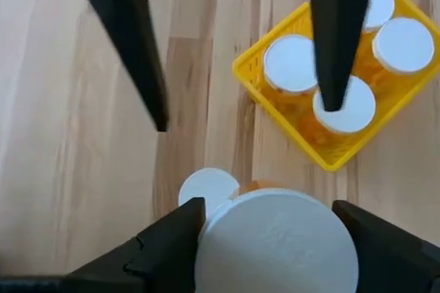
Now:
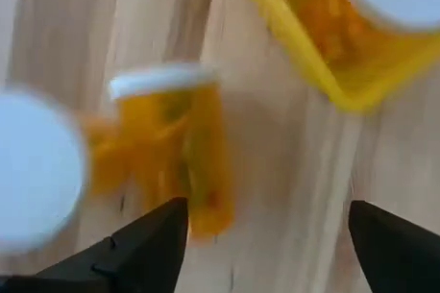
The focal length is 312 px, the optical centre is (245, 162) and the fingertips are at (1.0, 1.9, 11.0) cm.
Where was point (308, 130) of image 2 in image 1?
[317, 185]
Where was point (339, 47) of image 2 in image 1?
[324, 137]
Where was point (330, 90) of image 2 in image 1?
[321, 163]
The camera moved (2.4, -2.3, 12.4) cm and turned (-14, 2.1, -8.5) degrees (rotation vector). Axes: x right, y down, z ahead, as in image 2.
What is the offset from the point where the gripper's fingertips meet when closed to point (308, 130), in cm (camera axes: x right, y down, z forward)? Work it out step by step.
Match in image 1: (317, 185)
Lens distortion: small, but the shift is too small to rely on once the turn is undone
Depth by eye ≈ 15.7 cm
Right of the camera = (x − centre x) × depth / focal length = (308 − 245) × 15.7 / 312 = 3.2 cm
Down from the camera = (y − centre y) × depth / focal length = (130 − 162) × 15.7 / 312 = -1.6 cm
Offset = (right, down, depth) − fingertips = (3.2, -1.6, 15.7) − (1.0, 1.9, 11.0) = (2.2, -3.5, 4.7) cm
Would closing now pinch that exact spot? no
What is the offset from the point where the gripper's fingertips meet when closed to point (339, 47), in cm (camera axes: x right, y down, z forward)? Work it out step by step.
Match in image 1: (324, 137)
Lens distortion: small, but the shift is too small to rely on once the turn is undone
Depth by eye ≈ 14.6 cm
Right of the camera = (x − centre x) × depth / focal length = (339 − 245) × 14.6 / 312 = 4.4 cm
Down from the camera = (y − centre y) × depth / focal length = (47 − 162) × 14.6 / 312 = -5.4 cm
Offset = (right, down, depth) − fingertips = (4.4, -5.4, 14.6) − (1.0, 1.9, 11.0) = (3.4, -7.3, 3.6) cm
Would closing now pinch that exact spot? no
